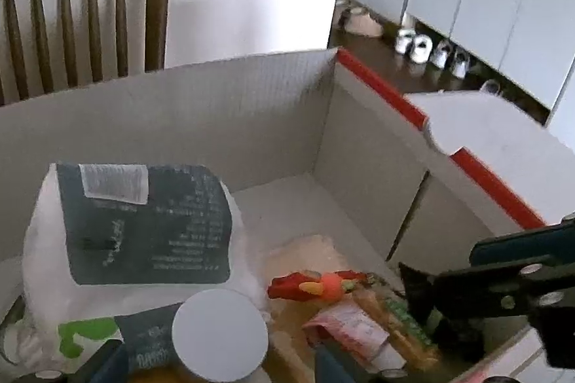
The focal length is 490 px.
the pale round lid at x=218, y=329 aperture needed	4 cm
